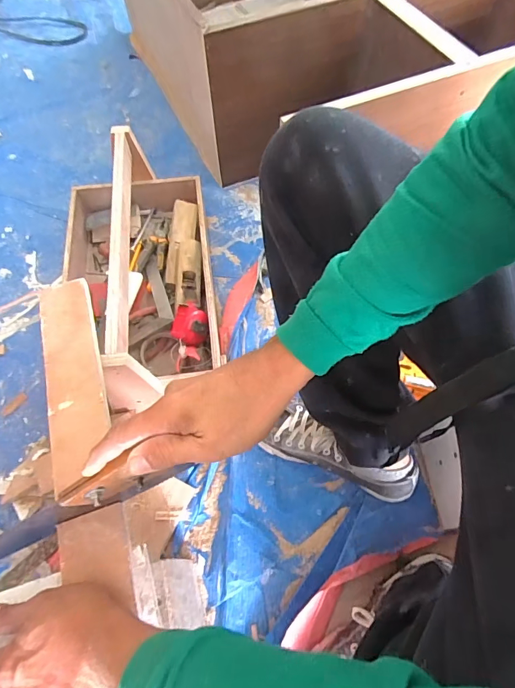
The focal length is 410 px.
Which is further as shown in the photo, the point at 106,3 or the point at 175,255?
the point at 106,3

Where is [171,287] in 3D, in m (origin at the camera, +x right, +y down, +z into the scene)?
(-0.167, -0.108, 0.785)

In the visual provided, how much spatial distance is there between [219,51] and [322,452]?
0.695m

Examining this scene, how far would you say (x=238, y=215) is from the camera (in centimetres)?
92.1

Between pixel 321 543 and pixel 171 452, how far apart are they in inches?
15.88

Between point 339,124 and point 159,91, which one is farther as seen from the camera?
point 159,91

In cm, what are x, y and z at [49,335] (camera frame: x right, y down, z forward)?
(-26.6, -1.0, 52.0)

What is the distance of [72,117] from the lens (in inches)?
43.19

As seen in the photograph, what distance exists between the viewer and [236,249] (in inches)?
34.56

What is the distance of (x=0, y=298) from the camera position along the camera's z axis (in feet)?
2.705

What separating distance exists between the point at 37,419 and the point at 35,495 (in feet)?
0.436

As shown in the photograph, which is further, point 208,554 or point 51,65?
point 51,65

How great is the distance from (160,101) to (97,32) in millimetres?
437

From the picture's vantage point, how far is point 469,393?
30.7cm

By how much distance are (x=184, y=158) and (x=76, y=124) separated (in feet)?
1.125

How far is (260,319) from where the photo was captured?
2.606ft

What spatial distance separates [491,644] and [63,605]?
1.059 feet

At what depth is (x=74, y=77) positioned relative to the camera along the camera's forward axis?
1.169 m

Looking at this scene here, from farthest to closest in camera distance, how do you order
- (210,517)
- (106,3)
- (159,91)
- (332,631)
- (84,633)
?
(106,3) → (159,91) → (210,517) → (332,631) → (84,633)

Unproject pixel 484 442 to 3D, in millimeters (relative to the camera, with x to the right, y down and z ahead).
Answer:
(161, 69, 287)

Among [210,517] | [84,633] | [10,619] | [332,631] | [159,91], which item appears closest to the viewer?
[84,633]

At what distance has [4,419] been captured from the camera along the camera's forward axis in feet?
2.325

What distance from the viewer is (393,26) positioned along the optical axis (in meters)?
0.780
